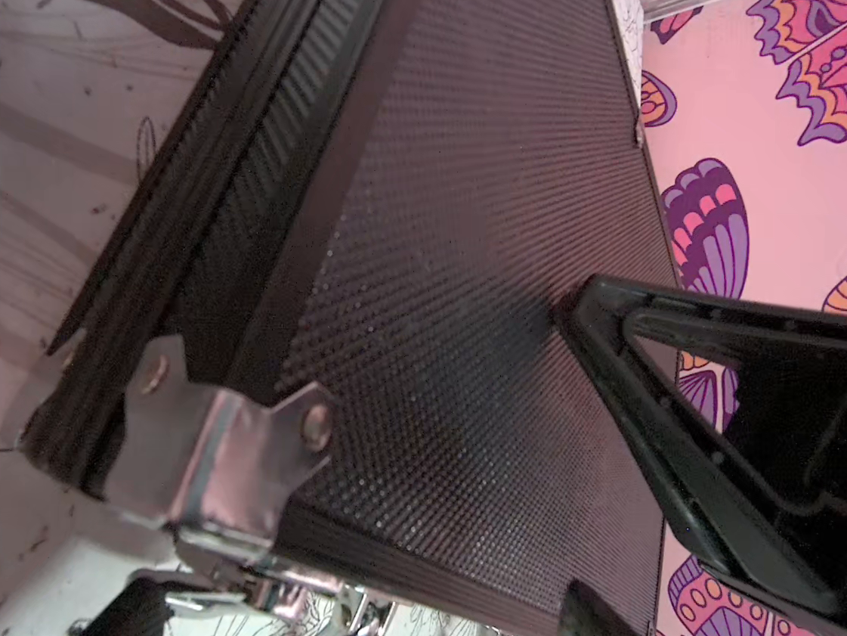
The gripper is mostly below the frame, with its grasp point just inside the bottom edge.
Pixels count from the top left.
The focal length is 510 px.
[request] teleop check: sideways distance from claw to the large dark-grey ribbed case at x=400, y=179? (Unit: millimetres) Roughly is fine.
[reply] Right 6 millimetres.
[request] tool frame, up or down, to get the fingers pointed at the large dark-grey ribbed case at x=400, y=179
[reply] Up.
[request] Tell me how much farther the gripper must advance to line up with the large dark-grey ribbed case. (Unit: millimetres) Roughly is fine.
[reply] About 28 millimetres.
